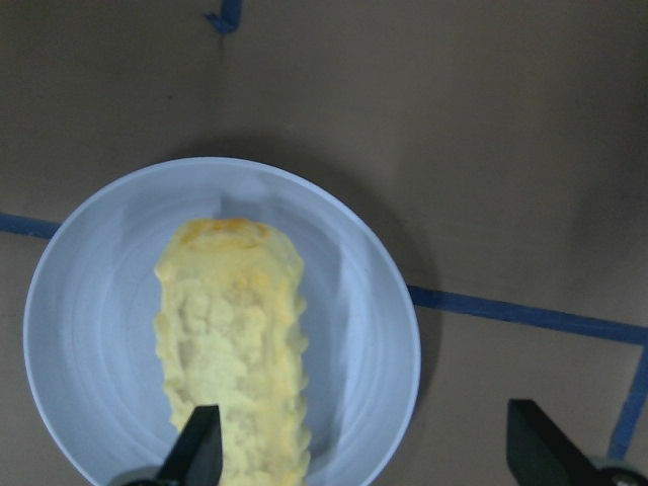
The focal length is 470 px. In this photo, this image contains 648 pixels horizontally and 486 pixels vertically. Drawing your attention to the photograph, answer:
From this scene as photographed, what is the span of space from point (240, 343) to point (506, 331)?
13.9 cm

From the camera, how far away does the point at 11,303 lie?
26.8 cm

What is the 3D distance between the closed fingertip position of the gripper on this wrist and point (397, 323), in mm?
78

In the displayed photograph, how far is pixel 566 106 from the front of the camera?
0.741ft

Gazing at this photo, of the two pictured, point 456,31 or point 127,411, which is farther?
point 127,411

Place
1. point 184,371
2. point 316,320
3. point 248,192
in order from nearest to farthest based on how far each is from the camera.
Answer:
point 184,371 → point 248,192 → point 316,320

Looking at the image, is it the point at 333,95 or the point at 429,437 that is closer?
the point at 333,95

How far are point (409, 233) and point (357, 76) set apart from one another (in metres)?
0.082

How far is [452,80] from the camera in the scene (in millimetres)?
227

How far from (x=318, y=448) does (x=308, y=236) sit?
123 mm

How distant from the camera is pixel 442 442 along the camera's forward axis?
26.2 cm

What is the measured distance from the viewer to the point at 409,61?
0.227m

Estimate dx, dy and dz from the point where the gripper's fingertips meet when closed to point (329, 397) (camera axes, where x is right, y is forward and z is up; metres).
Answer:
(-0.010, 0.100, -0.027)

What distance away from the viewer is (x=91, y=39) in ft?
0.776

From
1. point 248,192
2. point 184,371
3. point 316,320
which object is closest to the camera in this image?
point 184,371

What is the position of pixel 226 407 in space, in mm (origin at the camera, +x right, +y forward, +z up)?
(-44, 208, -73)

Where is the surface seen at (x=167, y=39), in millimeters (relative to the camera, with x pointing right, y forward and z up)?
(-79, 234, 101)

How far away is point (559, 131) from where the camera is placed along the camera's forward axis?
0.228 meters

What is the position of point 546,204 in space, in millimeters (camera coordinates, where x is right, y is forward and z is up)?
(110, 234, 19)

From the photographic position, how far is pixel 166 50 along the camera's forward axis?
235mm

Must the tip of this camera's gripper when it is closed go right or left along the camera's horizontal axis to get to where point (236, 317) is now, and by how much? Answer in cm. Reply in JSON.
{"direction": "left", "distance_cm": 5.0}

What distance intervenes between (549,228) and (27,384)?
305mm

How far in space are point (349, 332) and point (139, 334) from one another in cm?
11.7

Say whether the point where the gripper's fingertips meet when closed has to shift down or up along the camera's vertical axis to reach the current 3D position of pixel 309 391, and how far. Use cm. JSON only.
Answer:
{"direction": "down", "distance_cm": 2.4}

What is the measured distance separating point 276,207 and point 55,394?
0.511 feet

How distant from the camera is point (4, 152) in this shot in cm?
25.1

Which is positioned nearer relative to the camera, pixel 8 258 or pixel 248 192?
pixel 248 192
